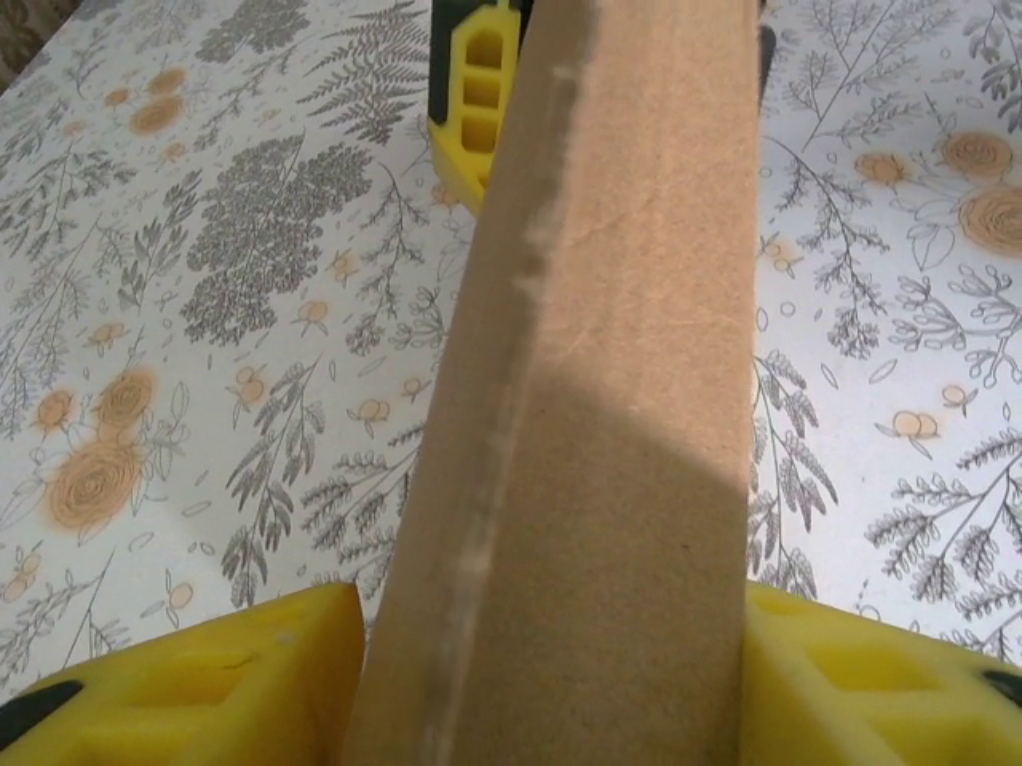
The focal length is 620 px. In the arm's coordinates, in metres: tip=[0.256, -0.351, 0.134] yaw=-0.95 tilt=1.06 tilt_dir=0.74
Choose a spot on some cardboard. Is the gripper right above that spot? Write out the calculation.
Cardboard: pixel (615, 367)
Going straight down, the gripper lands at: (528, 611)
Error right in the image ≈ 0.018 m
Error up in the image ≈ 0.023 m
Image right, in the arm's axes = (cos(yaw), sin(yaw)) = (cos(-0.95), sin(-0.95)) = (0.582, -0.813)
Image up, in the arm's axes = (-sin(yaw), cos(yaw)) = (0.813, 0.582)
Move = error right · image right + error up · image up = 0.018 · (0.582, -0.813) + 0.023 · (0.813, 0.582) = (0.029, -0.001) m
New position = tip + move = (0.256, -0.351) + (0.029, -0.001) = (0.285, -0.352) m
Length of the move = √(0.029² + (-0.001)²) = 0.029 m
Lined up (within 0.02 m)? 0.029 ≥ 0.02, so no
